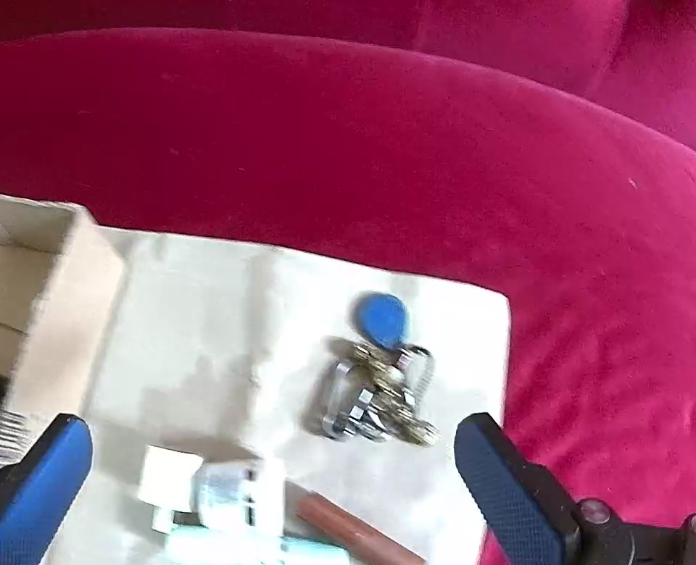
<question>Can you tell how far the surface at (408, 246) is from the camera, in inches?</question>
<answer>10.8 in</answer>
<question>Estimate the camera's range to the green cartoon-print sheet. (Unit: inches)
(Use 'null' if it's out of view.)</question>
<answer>null</answer>
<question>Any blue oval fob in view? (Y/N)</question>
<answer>Y</answer>
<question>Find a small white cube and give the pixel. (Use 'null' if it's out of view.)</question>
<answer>(169, 475)</answer>
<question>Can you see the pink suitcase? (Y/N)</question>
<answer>N</answer>
